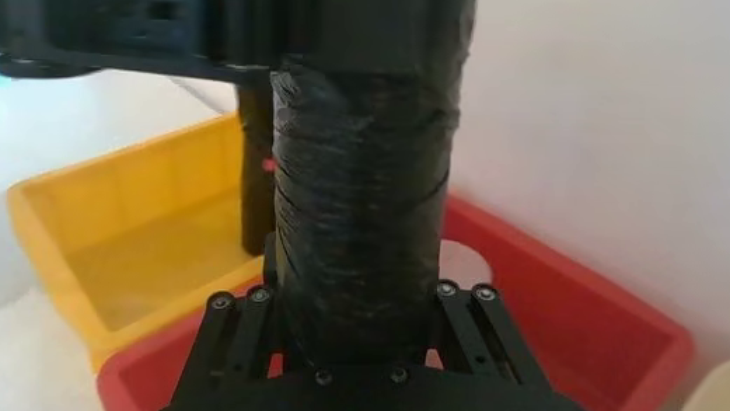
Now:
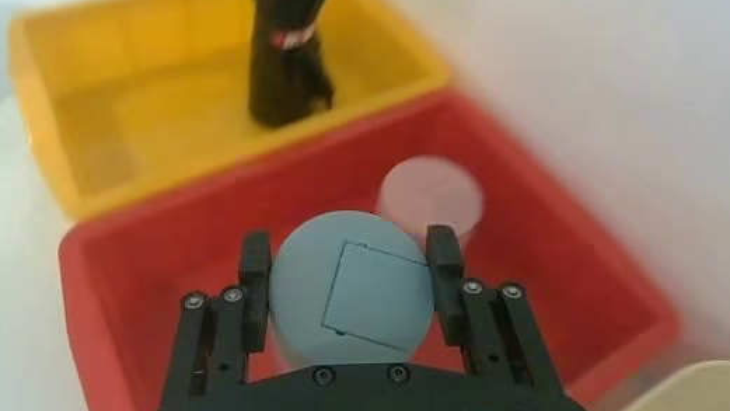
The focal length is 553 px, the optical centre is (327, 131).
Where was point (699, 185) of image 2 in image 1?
[663, 211]
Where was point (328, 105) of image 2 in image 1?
hidden
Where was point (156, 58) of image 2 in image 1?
[145, 212]
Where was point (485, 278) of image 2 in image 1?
hidden
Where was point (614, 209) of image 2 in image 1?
[600, 257]
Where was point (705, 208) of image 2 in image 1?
[674, 229]
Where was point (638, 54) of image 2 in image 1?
[579, 114]
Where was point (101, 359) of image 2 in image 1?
out of view
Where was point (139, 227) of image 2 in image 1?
[172, 350]
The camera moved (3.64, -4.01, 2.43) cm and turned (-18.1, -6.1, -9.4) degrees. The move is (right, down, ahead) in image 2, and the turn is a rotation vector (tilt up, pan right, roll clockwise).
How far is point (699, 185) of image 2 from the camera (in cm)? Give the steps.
Same point in image 1: (663, 211)
Lens distortion: small
With the camera's turn undone = (663, 211) rotated by (18.1, 6.1, 9.4) degrees = (740, 98)
Disparity in y = 98 - 185 = -87 px
Pixels from centre = 98 - 131 = -33 px
Depth = (focal length * move down - pixels from centre * move ahead) / disparity = (553 * (-4.01) - (-33) * 2.43) / (-87) = (-2217.53 - (-80.19)) / (-87) = -2137.34 / (-87) = 24.6 cm
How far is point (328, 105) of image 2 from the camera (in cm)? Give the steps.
Same point in image 1: hidden, so can't triangulate
Depth ≈ 37.8 cm
